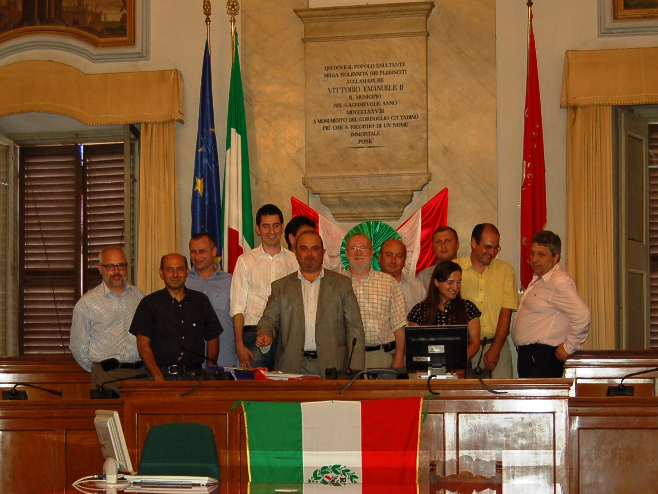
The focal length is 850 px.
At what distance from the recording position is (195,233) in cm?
697

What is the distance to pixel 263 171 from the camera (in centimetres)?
733

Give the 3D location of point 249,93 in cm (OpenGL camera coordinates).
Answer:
(-69, 133, -742)

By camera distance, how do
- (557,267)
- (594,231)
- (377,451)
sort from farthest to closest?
1. (594,231)
2. (557,267)
3. (377,451)

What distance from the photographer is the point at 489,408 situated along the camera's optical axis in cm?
434

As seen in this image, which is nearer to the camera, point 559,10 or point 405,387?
point 405,387

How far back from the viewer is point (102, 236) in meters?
8.14

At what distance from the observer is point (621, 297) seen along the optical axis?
688 cm

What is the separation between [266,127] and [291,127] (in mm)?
223

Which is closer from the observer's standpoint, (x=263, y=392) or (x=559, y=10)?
(x=263, y=392)

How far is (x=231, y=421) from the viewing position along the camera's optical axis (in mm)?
4514

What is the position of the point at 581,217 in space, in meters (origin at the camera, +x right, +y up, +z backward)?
(2.02, 0.24, -6.85)

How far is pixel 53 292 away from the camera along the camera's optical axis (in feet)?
26.7

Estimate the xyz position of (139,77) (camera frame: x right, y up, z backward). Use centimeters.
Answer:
(-165, 147, -743)

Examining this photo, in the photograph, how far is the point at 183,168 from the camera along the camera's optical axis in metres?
7.48

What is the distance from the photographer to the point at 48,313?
812 centimetres

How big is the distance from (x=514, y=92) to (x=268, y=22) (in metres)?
2.19

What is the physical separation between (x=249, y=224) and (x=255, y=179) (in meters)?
0.48

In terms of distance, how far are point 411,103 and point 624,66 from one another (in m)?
1.73

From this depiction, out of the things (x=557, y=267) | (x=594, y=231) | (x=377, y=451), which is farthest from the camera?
(x=594, y=231)

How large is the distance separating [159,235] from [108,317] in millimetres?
1734

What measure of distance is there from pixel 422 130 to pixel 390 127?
0.88ft

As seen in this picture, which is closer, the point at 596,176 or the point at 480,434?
the point at 480,434
